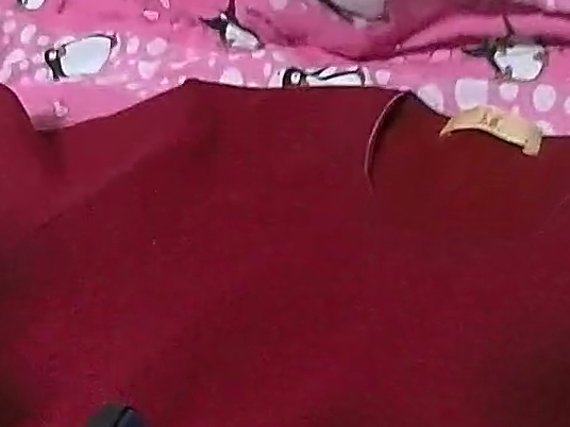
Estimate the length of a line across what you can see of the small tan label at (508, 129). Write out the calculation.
Real size ≈ 4.6 cm
Edges: (451, 117), (542, 137)
Size in pixels = √((542 - 451)² + (137 - 117)²) = 93 px
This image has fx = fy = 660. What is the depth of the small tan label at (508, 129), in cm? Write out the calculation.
Depth = focal length × real size / size in pixels = 660 × 4.6 / 93 = 32.6 cm
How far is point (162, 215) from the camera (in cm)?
26.8
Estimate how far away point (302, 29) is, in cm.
39.5
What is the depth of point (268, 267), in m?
0.246
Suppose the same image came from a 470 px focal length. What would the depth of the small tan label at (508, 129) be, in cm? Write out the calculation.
Depth = focal length × real size / size in pixels = 470 × 4.6 / 93 = 23.2 cm
